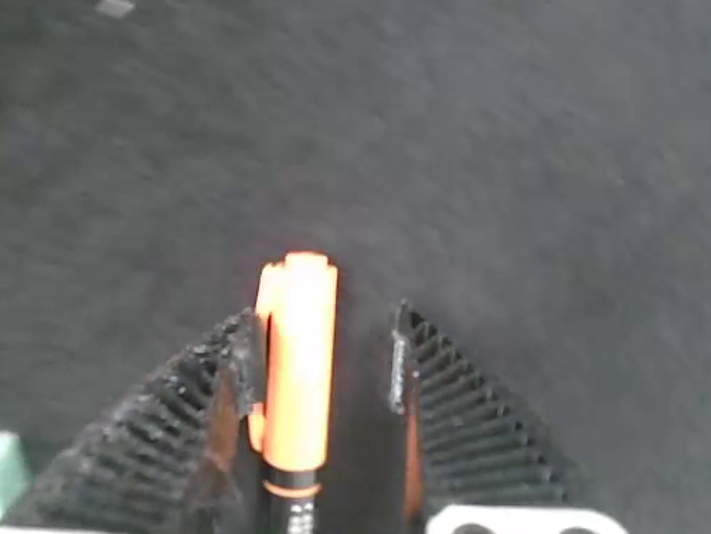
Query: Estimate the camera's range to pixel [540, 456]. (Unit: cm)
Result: 9.5 cm
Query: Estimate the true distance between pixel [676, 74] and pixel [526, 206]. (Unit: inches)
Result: 1.9 in
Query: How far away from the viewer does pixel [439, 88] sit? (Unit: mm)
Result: 141 mm
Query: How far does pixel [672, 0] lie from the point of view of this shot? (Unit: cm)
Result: 15.1 cm
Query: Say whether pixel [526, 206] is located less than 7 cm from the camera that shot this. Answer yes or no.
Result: no
